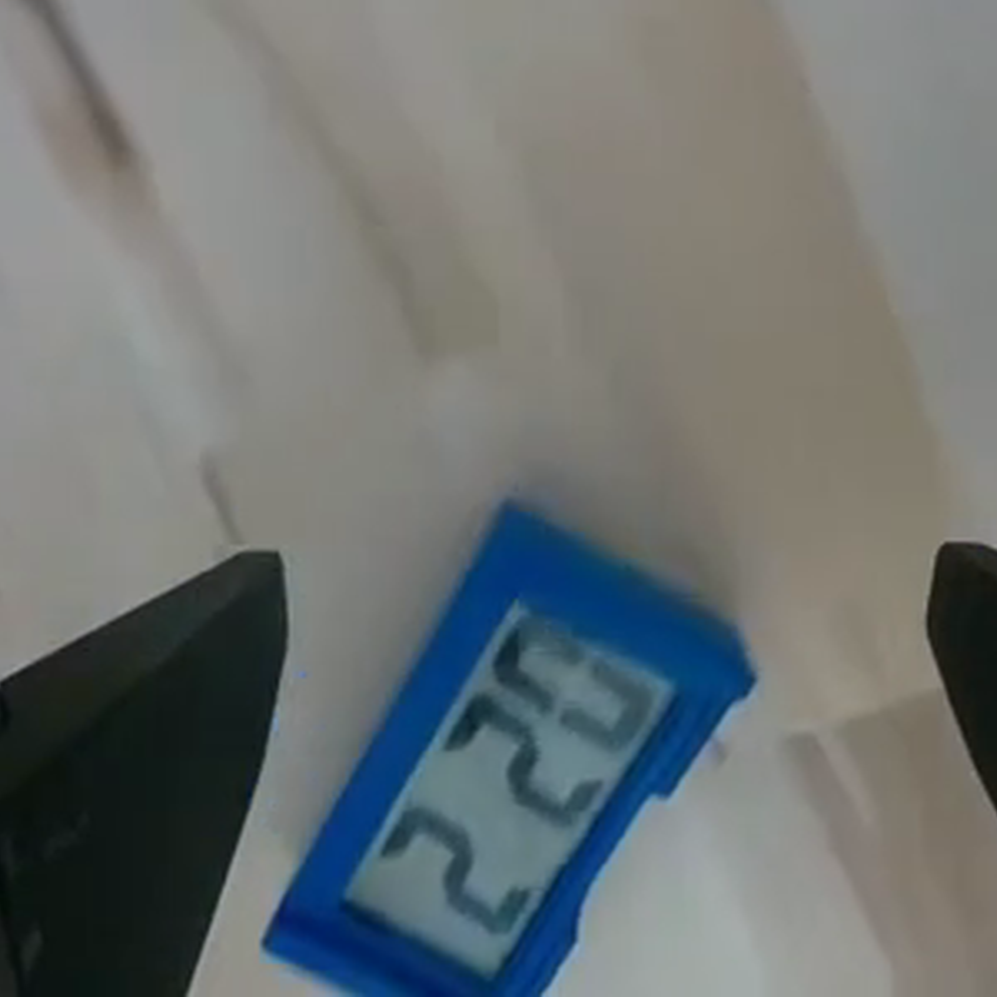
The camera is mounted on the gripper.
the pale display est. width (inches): 0.9
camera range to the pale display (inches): 5.2
